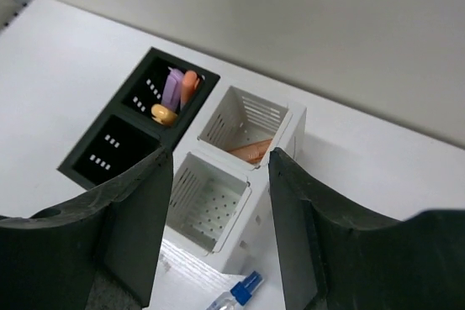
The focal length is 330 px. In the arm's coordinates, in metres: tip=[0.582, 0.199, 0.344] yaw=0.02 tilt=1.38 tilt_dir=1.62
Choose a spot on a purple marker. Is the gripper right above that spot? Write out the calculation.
Purple marker: pixel (171, 89)
Spot straight below the gripper: (263, 245)
Gap right in the picture ≈ -0.100 m
Gap up in the picture ≈ 0.169 m
Picture right, in the arm's axes = (cos(yaw), sin(yaw)) = (cos(0.02), sin(0.02)) = (1.000, 0.020)
Picture up, in the arm's axes = (-sin(yaw), cos(yaw)) = (-0.020, 1.000)
Move = gap right × picture right + gap up × picture up = -0.100 × (1.000, 0.020) + 0.169 × (-0.020, 1.000) = (-0.103, 0.167) m
Goal = tip + move = (0.582, 0.199) + (-0.103, 0.167) = (0.479, 0.366) m
Length of the move = √((-0.103)² + 0.167²) = 0.196 m
Lined up (within 0.02 m)? 0.196 ≥ 0.02, so no
